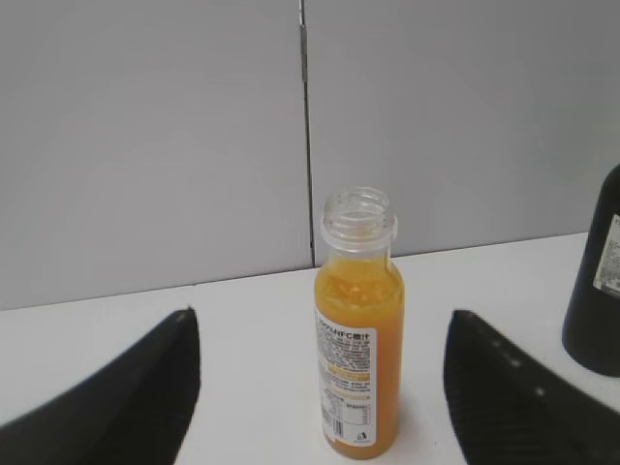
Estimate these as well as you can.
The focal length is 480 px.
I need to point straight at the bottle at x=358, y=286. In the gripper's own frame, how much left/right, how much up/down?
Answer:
right: 2.3 centimetres; down: 5.2 centimetres
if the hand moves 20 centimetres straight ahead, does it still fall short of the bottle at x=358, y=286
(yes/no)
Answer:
no
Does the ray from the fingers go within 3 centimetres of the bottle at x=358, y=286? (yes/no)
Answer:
no
